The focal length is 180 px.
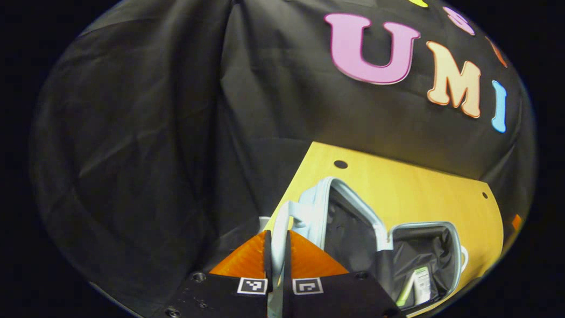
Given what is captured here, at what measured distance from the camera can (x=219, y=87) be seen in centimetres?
57.1

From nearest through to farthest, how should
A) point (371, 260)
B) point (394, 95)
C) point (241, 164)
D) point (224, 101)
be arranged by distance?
1. point (371, 260)
2. point (394, 95)
3. point (224, 101)
4. point (241, 164)

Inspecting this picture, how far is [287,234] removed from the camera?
0.12 metres

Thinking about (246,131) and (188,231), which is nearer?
(188,231)

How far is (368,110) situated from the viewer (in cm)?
54.9

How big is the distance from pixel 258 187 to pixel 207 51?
0.76m

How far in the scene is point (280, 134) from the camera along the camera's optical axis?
29.08 inches

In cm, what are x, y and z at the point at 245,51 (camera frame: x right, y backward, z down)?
(-13.9, -53.0, -46.5)

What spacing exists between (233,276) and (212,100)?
61.2 cm

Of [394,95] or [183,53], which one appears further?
[394,95]

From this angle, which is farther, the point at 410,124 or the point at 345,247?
the point at 410,124

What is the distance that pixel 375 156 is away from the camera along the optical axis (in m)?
0.65

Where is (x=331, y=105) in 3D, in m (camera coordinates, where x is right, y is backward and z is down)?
(0.183, -0.594, -0.227)

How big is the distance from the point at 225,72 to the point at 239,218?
0.82 meters

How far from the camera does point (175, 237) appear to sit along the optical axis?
0.45 meters

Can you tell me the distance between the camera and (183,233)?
0.50m

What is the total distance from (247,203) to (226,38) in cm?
90.5

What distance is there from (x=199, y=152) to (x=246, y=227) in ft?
2.06

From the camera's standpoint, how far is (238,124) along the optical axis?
69.3 cm

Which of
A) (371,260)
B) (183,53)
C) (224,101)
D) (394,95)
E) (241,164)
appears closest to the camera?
(371,260)

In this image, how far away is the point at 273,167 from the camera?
0.82 meters

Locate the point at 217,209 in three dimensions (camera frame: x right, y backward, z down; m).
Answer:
(-0.302, -0.727, 0.263)

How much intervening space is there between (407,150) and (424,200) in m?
0.26
